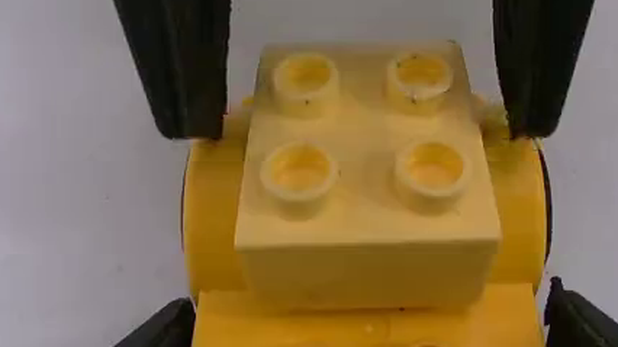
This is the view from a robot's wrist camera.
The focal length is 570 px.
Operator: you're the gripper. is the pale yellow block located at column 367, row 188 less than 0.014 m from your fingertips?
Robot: Nope.
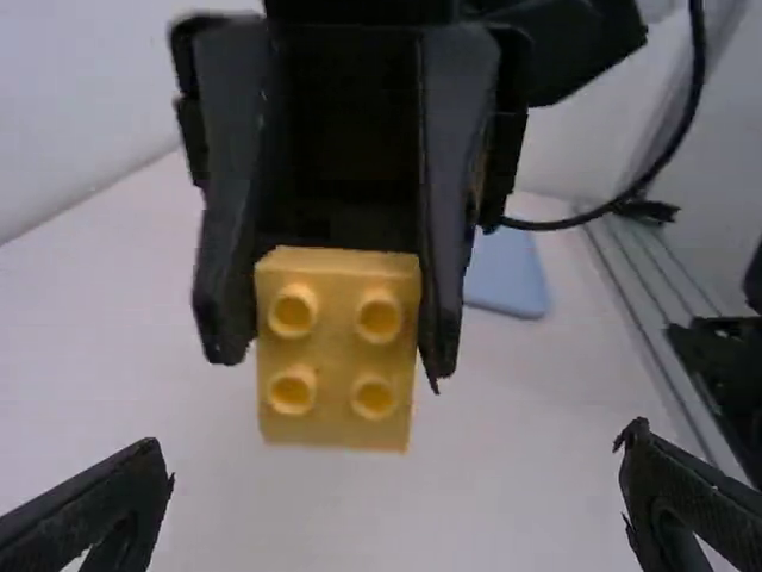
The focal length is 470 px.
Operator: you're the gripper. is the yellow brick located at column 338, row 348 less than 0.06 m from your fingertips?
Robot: Yep.
